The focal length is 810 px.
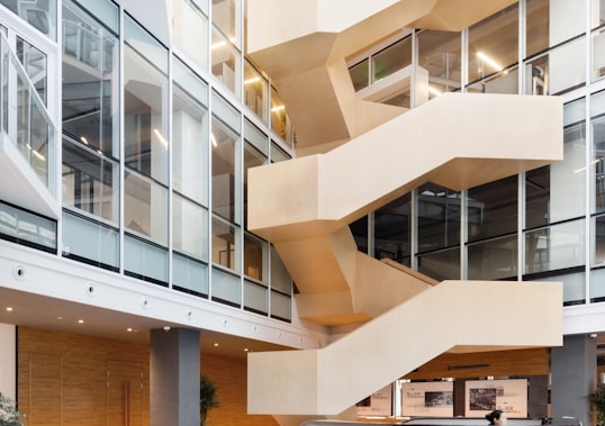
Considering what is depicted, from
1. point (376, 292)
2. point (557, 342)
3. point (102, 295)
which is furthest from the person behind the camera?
point (376, 292)

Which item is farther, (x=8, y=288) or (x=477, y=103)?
(x=477, y=103)

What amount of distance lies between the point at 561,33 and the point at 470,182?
4.52m

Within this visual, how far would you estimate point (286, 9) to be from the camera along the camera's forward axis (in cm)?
2065

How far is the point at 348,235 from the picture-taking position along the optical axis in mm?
23014

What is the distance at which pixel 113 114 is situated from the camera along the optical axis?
635 inches

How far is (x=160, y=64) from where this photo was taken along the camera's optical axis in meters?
18.0

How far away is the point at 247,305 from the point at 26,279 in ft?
30.4

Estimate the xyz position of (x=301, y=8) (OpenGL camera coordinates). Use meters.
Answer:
(-0.02, 5.15, -20.28)

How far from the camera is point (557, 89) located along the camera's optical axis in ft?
68.9

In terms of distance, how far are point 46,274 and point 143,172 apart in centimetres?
421

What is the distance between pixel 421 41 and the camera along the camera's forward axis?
25.3 meters

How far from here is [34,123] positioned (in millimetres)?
11417

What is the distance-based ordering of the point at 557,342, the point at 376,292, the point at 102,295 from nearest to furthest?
the point at 102,295 → the point at 557,342 → the point at 376,292

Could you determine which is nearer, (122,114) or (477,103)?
(122,114)

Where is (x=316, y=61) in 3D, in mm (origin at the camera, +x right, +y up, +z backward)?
(369, 4004, -21285)

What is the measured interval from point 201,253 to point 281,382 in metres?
3.84

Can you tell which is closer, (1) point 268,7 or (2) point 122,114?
(2) point 122,114

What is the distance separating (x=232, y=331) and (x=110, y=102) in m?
7.10

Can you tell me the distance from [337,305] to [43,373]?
842 cm

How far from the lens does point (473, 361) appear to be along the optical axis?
2371cm

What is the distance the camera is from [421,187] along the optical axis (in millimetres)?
24936

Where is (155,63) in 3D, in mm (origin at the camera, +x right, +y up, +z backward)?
(-3240, 3305, -17795)
